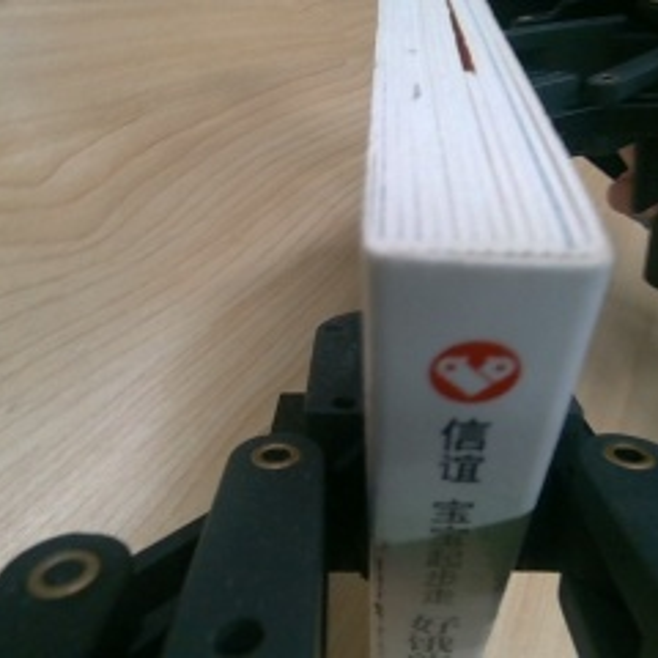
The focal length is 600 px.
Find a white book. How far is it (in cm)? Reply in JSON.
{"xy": [483, 242], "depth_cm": 4.7}
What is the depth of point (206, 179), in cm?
22.8
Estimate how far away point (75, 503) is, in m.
0.138
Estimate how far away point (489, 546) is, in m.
0.072
